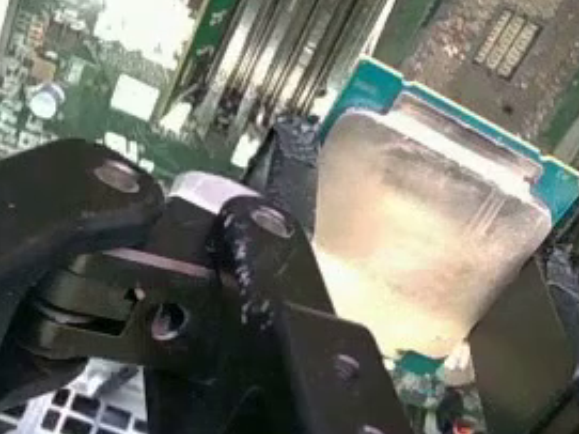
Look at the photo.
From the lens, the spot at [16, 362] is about 9.8 centimetres away.
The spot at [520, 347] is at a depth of 13.8 centimetres.
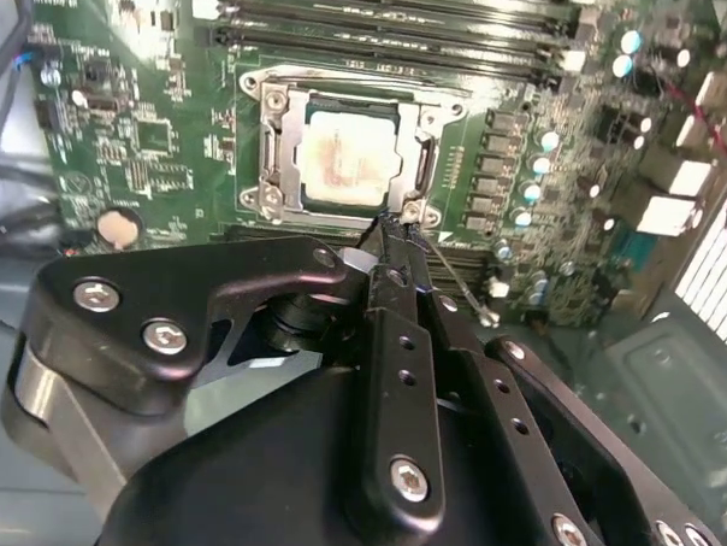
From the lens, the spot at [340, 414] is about 7.7 centimetres away.
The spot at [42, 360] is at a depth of 6.7 centimetres.
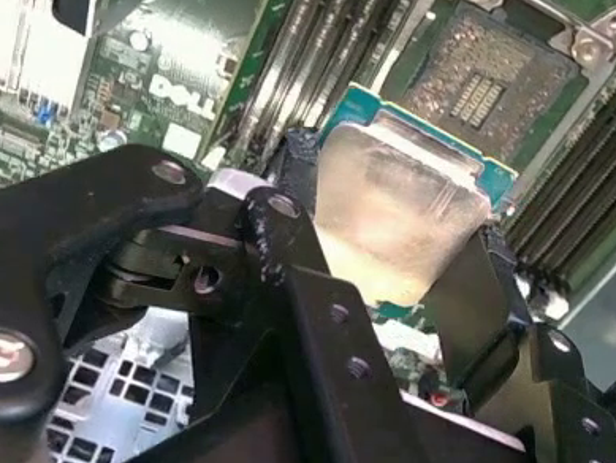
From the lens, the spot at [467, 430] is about 8.7 centimetres away.
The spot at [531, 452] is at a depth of 8.9 centimetres.
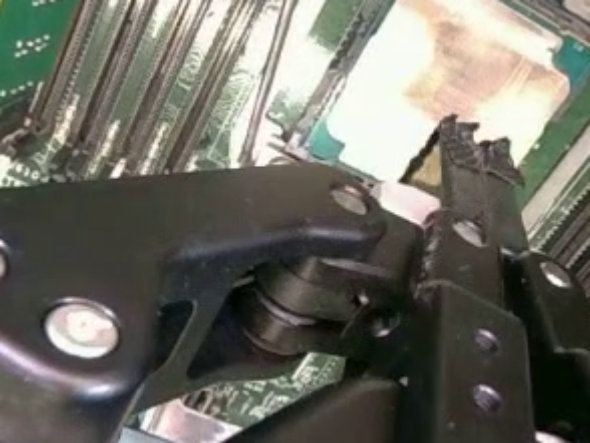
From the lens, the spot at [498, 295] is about 11.1 centimetres away.
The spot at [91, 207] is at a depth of 8.8 centimetres.
